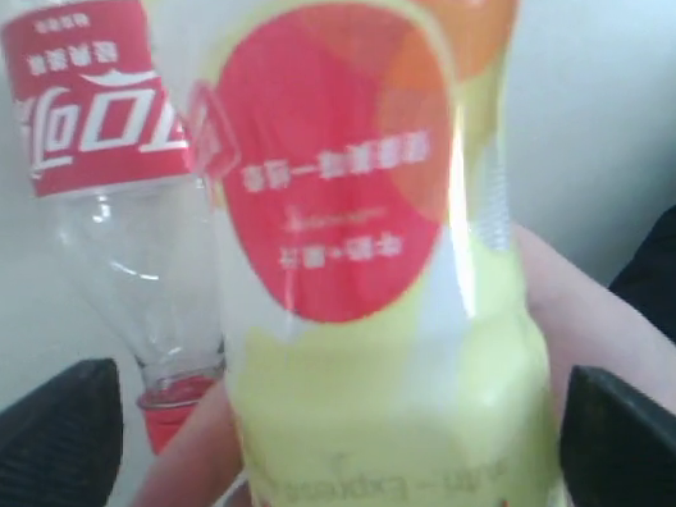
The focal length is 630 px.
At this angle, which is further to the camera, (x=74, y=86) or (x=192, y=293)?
(x=192, y=293)

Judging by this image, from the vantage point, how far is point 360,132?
3.37 inches

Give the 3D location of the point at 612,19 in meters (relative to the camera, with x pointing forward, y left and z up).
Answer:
(0.284, -0.124, 0.105)

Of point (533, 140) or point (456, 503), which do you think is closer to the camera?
point (456, 503)

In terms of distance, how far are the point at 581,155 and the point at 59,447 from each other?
0.25 meters

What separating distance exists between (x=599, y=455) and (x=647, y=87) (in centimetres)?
24.5

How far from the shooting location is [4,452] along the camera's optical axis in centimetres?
8.3

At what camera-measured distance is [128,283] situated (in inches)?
7.19

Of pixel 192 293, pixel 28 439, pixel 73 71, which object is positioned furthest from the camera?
pixel 192 293

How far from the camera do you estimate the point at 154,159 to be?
6.55 inches

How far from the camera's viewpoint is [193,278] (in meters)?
0.19

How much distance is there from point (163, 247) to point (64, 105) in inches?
1.77

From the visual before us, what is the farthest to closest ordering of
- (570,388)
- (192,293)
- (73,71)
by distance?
(192,293) > (73,71) > (570,388)

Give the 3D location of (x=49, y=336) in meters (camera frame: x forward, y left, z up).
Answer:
(0.214, 0.097, -0.028)

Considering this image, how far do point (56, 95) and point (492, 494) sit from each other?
14.1cm

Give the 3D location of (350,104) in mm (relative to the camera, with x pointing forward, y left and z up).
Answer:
(85, -2, 20)

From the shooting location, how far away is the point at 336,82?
8.5cm

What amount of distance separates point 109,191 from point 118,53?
35mm

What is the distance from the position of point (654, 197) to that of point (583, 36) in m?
0.08

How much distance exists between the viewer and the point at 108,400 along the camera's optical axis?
10.6cm

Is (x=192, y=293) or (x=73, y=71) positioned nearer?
(x=73, y=71)

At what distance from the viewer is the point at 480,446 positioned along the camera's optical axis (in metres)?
0.09

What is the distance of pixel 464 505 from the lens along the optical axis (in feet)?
0.30
